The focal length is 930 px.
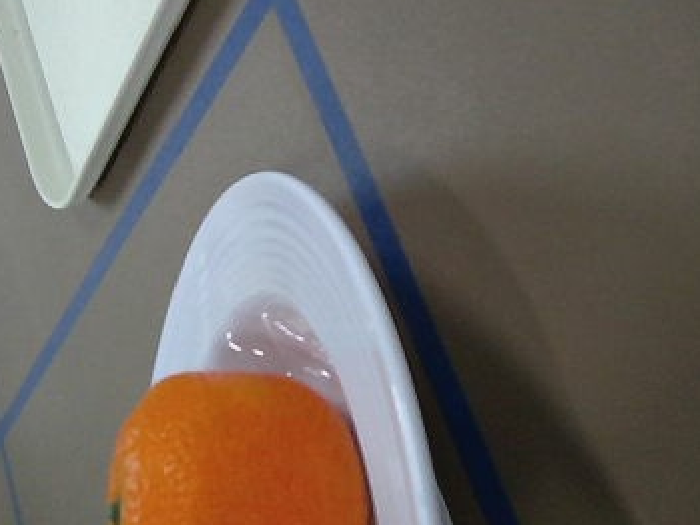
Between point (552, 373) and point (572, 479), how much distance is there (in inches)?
0.85

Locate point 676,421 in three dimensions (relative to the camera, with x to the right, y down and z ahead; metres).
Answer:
(0.059, 0.029, 0.169)

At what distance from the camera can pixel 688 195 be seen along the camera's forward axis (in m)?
0.161

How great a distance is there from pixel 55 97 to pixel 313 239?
245 millimetres

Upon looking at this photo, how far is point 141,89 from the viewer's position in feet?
1.055

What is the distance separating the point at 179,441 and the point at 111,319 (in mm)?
208

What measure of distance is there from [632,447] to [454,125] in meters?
0.077

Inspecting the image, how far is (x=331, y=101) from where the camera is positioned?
0.242 meters

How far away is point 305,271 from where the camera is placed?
216 millimetres

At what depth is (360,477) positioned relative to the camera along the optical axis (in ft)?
0.655

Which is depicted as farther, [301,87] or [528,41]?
[301,87]

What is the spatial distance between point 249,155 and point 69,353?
7.90 inches

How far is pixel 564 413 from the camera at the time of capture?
0.191 m

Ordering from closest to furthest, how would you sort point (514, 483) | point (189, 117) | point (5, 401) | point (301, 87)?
point (514, 483), point (301, 87), point (189, 117), point (5, 401)

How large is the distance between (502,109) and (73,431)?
0.321 metres

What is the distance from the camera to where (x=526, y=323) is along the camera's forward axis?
0.643 ft

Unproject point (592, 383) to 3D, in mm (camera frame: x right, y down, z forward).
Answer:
(47, 24, 184)

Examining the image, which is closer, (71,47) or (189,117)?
(189,117)

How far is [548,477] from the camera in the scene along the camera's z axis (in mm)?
197

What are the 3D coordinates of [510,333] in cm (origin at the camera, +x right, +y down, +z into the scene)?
(3.4, 1.5, 20.0)

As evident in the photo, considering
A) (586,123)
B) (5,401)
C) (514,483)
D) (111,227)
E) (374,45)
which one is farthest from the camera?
(5,401)

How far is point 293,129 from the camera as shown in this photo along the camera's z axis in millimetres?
259
